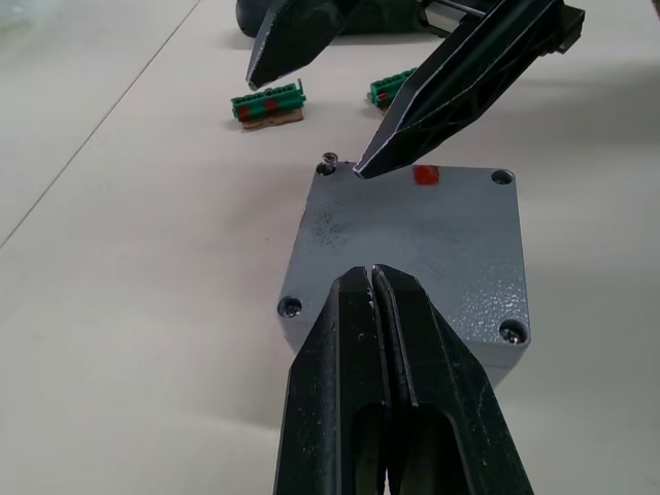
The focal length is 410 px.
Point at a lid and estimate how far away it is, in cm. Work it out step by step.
Location: (414, 241)
Edge pixels: (293, 244), (526, 282)
Span in the image = √((526 - 293)² + (282 - 244)²) = 236 px
Physical span ≈ 7.8 cm
Depth = focal length × physical span / span in the image = 410 × 7.8 / 236 = 13.6 cm
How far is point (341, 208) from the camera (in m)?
0.15
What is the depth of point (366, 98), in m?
0.28
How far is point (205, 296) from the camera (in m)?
0.20
